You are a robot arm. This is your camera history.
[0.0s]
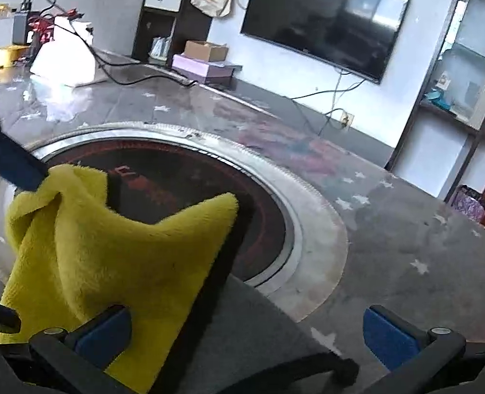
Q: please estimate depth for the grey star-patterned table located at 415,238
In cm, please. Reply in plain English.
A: I'd say 36.4cm.
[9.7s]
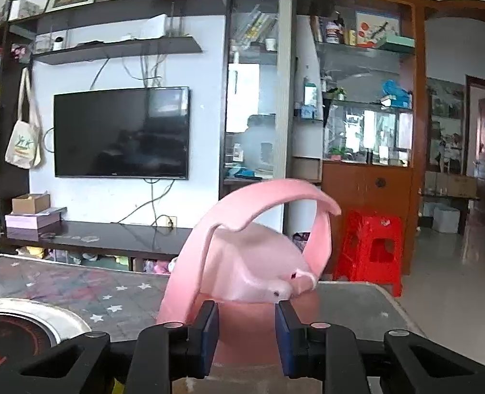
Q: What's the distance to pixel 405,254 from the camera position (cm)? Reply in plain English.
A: Roughly 237.8cm.
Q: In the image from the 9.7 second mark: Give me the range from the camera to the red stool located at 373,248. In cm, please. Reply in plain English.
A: That's 210.6cm.
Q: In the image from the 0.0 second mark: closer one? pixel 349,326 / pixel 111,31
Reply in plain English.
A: Pixel 349,326 sits closer.
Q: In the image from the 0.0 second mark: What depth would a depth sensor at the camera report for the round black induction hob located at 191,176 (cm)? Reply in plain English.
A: Roughly 35.3cm from the viewpoint.
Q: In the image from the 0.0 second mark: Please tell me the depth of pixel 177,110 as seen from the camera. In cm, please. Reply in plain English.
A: 50.4cm, roughly.
